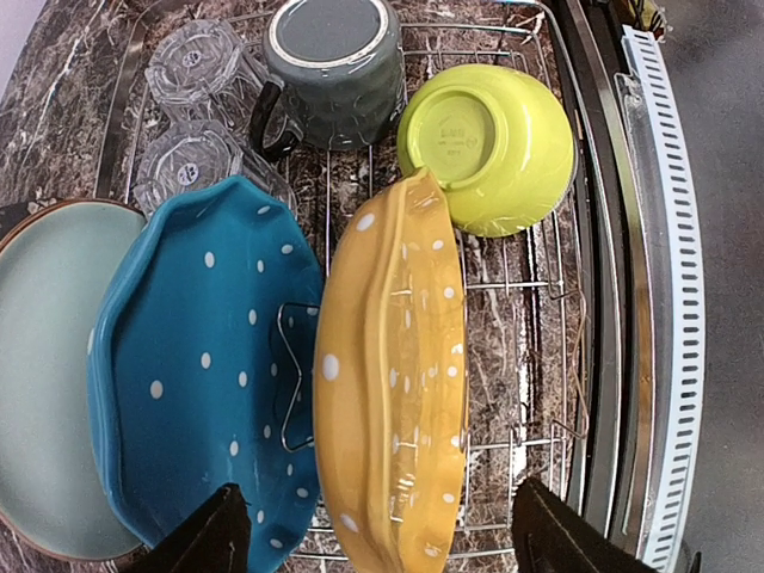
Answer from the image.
Q1. To slip past the white slotted strip without contact, should the gripper travel along the left or right part of the frame?
a. right
b. left
A1. b

Q2. Once the image is turned upside down by a half-turn rotation, is the white slotted strip on the left or right of the dark grey mug?
a. left
b. right
A2. a

Q3. Sharing only one half of the picture, right or left, which half would mostly show the dotted blue plate seen at x=192, y=370?
a. right
b. left
A3. b

